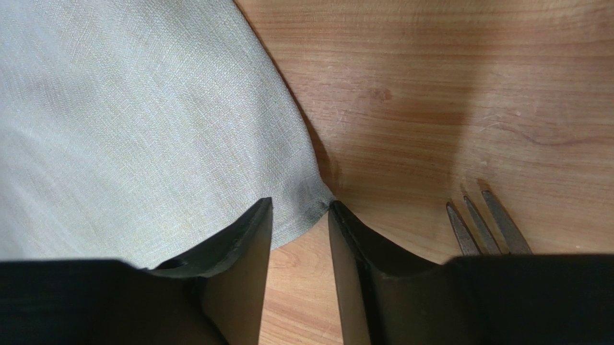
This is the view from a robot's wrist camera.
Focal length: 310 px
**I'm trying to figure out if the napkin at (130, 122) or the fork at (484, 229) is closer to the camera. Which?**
The fork

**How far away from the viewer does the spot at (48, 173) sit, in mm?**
248 millimeters

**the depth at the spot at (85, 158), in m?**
0.221 meters

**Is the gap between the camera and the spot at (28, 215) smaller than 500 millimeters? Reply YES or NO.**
YES

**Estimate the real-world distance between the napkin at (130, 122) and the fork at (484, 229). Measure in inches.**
7.8 inches

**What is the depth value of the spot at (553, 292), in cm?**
3.2 centimeters

